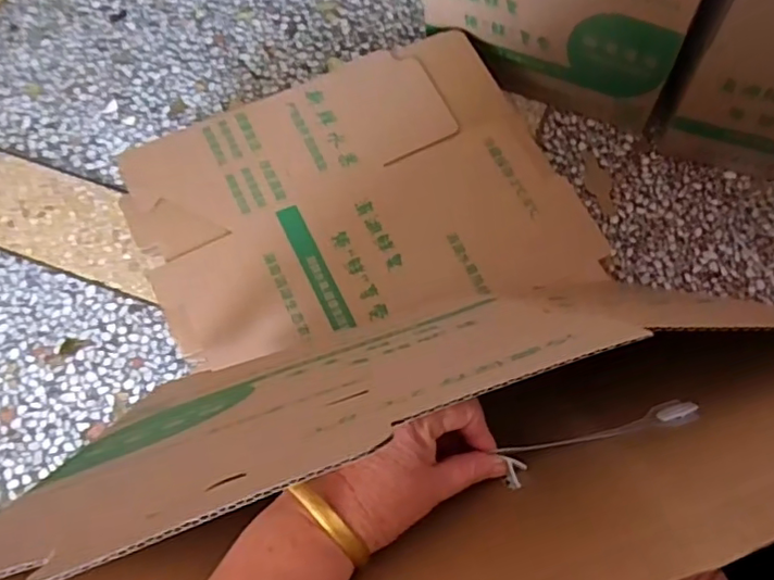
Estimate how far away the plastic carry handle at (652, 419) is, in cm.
37.1
